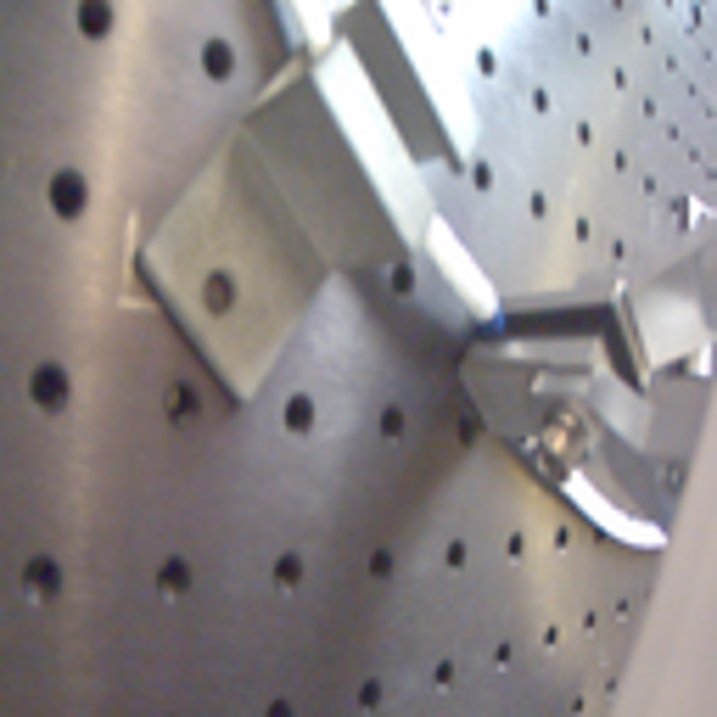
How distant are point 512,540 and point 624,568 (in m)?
0.068

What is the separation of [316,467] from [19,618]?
62mm

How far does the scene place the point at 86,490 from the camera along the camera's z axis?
9.2cm

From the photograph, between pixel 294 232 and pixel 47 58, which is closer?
pixel 47 58

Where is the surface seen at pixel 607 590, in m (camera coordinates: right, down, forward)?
(0.088, 0.062, 0.195)

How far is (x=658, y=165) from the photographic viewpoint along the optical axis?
210 millimetres

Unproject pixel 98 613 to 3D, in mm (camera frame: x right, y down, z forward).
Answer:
(-47, 33, 93)

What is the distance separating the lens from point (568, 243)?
171 mm

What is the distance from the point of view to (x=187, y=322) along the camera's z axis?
99 mm

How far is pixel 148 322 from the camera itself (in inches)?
3.87

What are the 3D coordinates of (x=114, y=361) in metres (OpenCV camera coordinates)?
(-0.043, 0.000, 0.095)

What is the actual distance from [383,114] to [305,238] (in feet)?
0.091

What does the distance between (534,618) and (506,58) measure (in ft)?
0.407

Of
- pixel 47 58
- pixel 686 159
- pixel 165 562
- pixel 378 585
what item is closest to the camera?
pixel 47 58

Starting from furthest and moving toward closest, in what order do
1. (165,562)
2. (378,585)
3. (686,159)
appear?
(686,159) → (378,585) → (165,562)

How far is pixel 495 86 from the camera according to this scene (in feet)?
0.492

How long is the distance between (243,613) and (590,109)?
0.515 feet

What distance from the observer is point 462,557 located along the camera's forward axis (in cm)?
14.9

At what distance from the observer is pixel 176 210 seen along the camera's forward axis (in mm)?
96

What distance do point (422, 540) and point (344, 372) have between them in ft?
0.127

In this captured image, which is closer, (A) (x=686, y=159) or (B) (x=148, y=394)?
(B) (x=148, y=394)

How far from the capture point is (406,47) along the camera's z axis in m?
0.096
